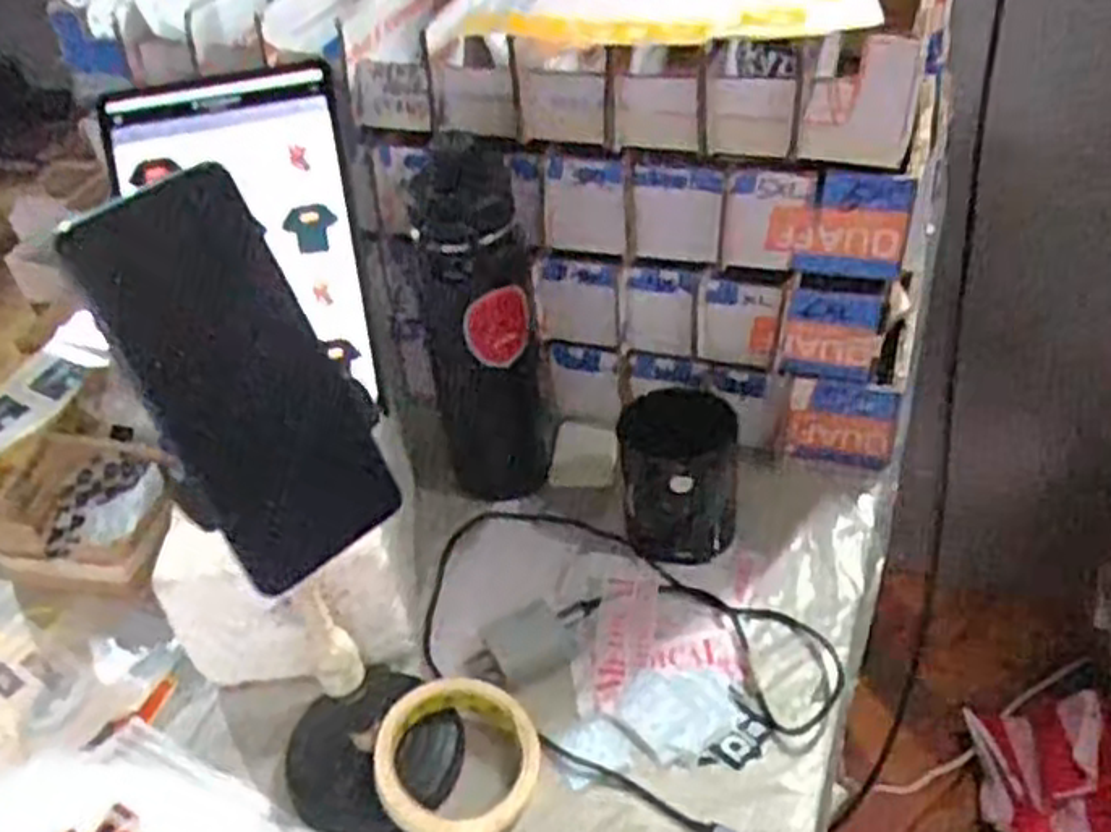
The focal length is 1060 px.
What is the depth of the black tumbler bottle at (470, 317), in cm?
74.7
